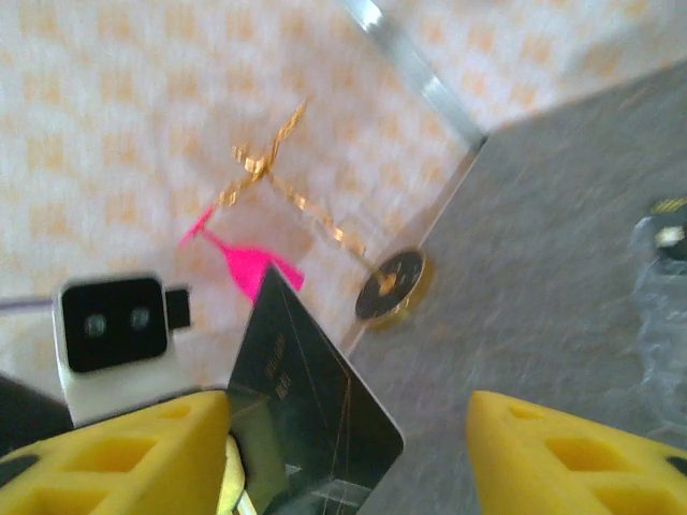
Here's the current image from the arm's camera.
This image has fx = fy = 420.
Input: What's the z-distance of the thin dark credit card at (x=305, y=397) from the camera?
Output: Roughly 9.7 cm from the viewpoint.
Input: If I'm looking through this camera, how far away is point (x=22, y=461)?
Output: Roughly 6.2 cm.
Input: Depth estimate for point (x=427, y=212), please.
Output: Roughly 84.7 cm.
Input: How far do you reckon the thin dark credit card at (x=305, y=397) is from point (x=45, y=480)?
Output: It comes to 5.1 cm.
Input: In this picture, how far from the camera is point (x=71, y=118)?
Output: It's roughly 60.0 cm from the lens.
